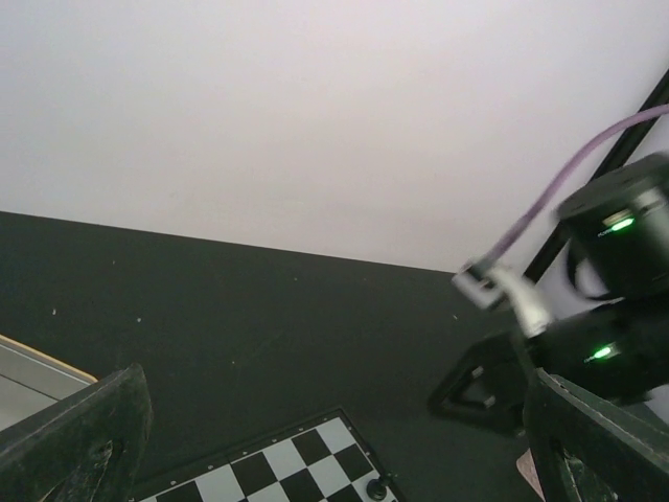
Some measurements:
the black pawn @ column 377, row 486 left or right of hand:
Right
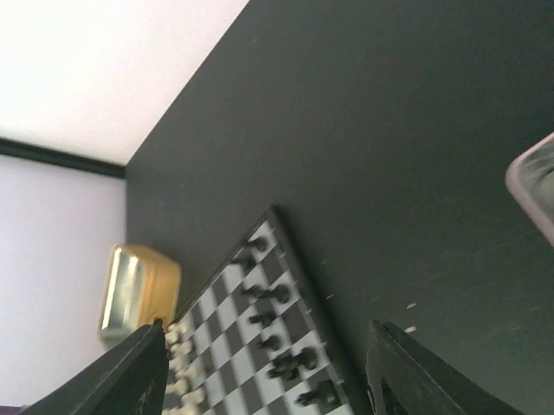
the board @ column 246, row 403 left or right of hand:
Left
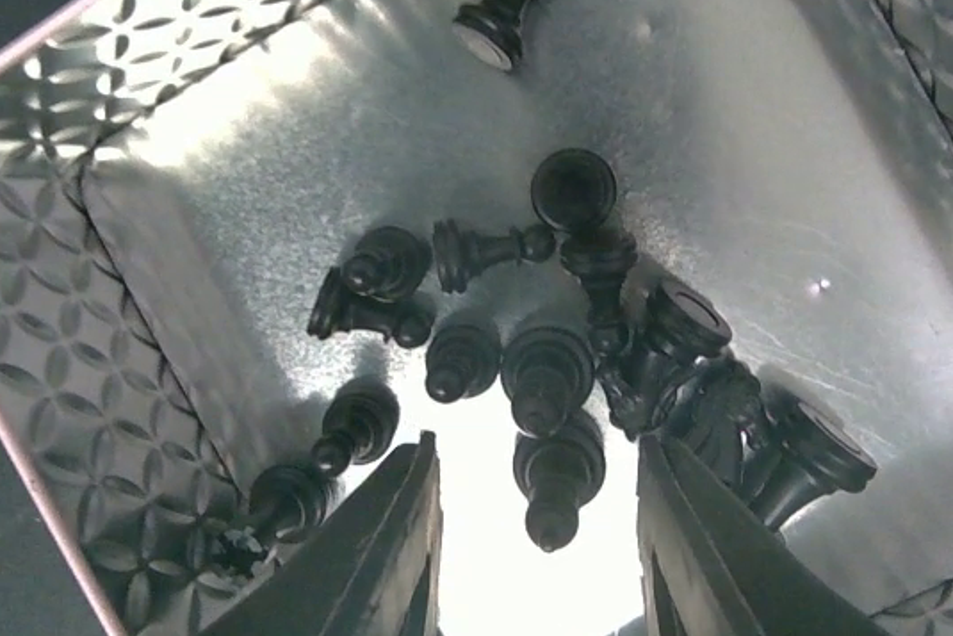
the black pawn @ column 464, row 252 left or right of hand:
Left
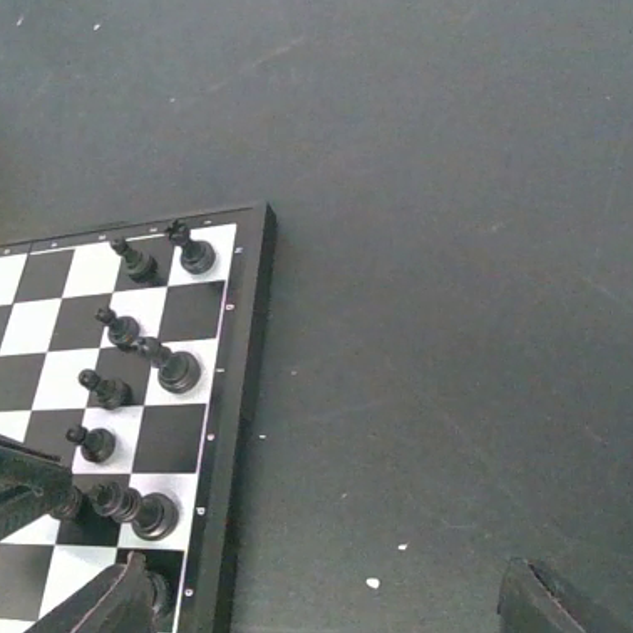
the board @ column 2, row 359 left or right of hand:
Left
